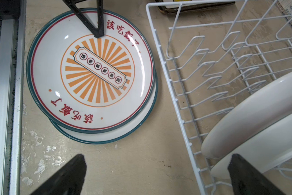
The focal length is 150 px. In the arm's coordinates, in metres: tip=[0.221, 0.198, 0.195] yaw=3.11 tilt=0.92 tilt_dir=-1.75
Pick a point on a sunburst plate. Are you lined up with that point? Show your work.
Sunburst plate: at (90, 73)
Where the gripper would land, going straight down: (136, 158)
Offset right in the image ≈ -0.093 m
Offset up in the image ≈ 0.130 m
Image right, in the arm's axes = (cos(yaw), sin(yaw)) = (cos(3.11), sin(3.11)) = (-1.000, 0.032)
Image up, in the arm's axes = (-sin(yaw), cos(yaw)) = (-0.032, -1.000)
Move = offset right · image right + offset up · image up = -0.093 · (-1.000, 0.032) + 0.130 · (-0.032, -1.000) = (0.089, -0.133) m
Target = tip + move = (0.221, 0.198) + (0.089, -0.133) = (0.310, 0.065) m
Length of the move = √(0.089² + (-0.133)²) = 0.160 m
Lined up (within 0.02 m)? 0.160 ≥ 0.02, so no
